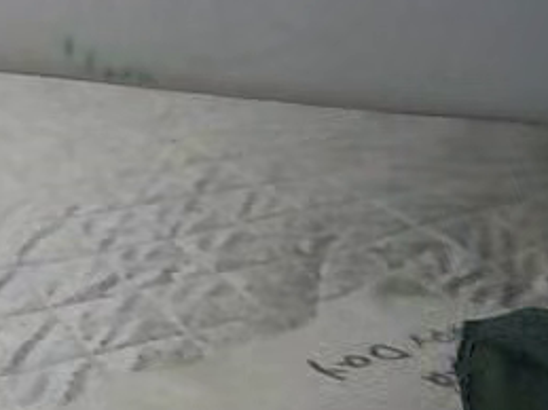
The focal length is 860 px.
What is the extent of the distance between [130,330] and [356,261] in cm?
28.5

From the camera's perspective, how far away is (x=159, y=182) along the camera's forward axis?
1.130m

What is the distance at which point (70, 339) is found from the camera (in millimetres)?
783

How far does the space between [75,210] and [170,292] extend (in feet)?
0.739

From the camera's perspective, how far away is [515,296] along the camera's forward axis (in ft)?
3.077

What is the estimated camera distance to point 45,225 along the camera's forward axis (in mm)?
994

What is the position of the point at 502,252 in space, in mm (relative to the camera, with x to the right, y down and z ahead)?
(248, 57, 1023)

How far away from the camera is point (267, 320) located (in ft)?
2.790

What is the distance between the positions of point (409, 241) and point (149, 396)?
1.936ft

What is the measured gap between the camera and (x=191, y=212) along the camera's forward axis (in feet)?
3.465

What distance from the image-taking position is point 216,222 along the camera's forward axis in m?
1.037

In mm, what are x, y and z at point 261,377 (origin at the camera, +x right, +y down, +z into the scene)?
(-8, 100, 500)

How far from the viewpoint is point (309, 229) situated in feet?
3.407

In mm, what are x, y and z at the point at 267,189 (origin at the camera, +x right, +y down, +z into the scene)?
(-12, -18, 1139)

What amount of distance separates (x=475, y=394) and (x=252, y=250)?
2.859 ft

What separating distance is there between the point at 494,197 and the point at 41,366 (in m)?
0.646

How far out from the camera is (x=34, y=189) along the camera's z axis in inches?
42.80
